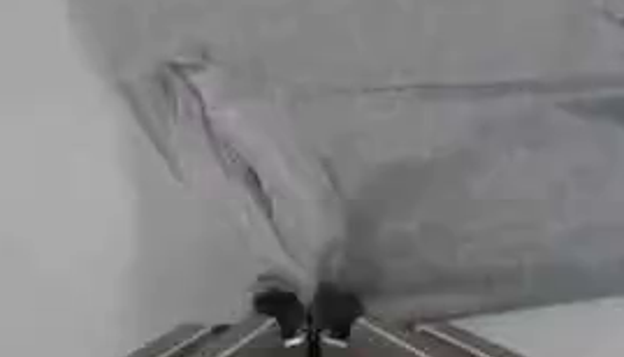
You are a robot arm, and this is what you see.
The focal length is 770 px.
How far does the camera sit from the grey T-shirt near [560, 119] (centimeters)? It's 32.2 cm away.
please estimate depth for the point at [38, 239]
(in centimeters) Depth: 24.3 cm.
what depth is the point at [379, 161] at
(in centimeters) Somewhere near 28.3 cm.
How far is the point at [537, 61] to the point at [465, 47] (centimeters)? Looks like 3.4 cm.
